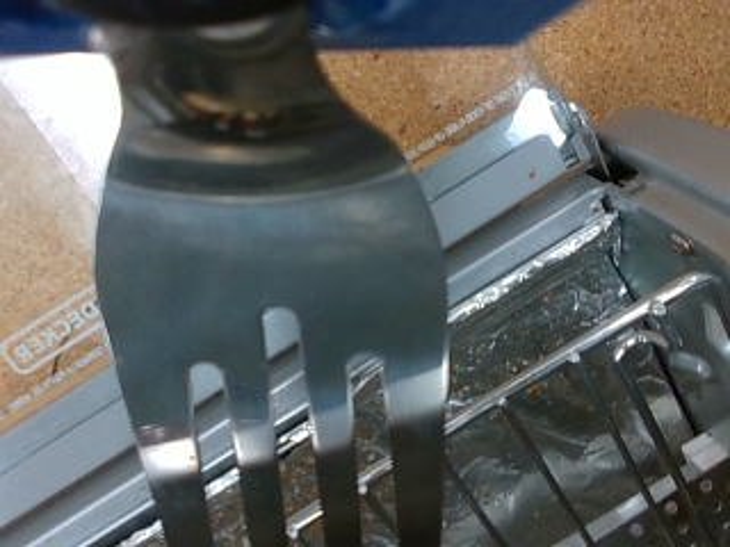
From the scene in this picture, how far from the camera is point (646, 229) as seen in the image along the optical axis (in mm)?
179

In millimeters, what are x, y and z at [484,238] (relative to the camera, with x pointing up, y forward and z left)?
(9, 200, -31)

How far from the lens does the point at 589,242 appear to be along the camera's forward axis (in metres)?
0.193

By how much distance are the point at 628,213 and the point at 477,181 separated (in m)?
0.041

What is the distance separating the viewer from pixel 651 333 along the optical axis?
0.158 m

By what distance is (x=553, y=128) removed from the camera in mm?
198

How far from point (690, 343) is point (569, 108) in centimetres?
7.4

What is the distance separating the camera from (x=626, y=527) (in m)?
0.225

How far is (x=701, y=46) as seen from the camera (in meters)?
0.269

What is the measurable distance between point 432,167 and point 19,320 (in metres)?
0.165

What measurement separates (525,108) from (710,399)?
0.106 meters

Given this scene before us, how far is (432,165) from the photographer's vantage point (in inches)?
7.87

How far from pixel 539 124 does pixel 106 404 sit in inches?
5.89

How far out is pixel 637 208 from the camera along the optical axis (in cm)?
17.7

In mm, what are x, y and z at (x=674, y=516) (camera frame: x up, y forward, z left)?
(-78, 222, -94)

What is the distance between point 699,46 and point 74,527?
10.73 inches

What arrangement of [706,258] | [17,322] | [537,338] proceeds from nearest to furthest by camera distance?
[706,258]
[537,338]
[17,322]

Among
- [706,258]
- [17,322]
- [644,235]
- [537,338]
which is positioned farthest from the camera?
[17,322]

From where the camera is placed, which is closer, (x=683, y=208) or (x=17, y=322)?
(x=683, y=208)

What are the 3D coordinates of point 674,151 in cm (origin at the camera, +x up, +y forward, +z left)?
(2.9, 17.3, -7.4)

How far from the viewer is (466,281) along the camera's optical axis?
0.196m

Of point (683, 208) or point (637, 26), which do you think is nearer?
point (683, 208)
